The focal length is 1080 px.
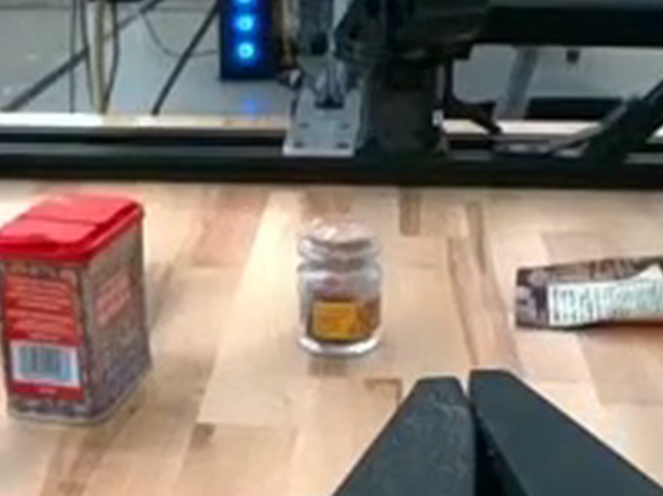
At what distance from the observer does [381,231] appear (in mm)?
678

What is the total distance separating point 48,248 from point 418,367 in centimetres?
17.9

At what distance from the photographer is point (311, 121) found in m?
0.830

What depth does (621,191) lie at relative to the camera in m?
0.748

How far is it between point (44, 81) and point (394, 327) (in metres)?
4.273

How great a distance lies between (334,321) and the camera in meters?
0.515

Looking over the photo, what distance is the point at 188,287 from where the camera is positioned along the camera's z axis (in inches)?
23.43

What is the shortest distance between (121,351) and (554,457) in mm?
408

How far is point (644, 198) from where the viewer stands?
733 mm

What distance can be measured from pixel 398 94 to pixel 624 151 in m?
0.162

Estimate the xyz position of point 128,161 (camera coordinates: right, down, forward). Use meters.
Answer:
(-0.144, -0.062, 0.771)

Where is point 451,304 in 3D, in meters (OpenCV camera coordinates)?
(0.064, 0.030, 0.576)

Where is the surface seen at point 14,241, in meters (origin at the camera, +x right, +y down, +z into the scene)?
(-0.127, -0.003, 0.438)

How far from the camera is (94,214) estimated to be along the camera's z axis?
46.3cm

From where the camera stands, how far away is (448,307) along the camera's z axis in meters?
0.571

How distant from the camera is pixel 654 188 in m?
0.753

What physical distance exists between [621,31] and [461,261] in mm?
649
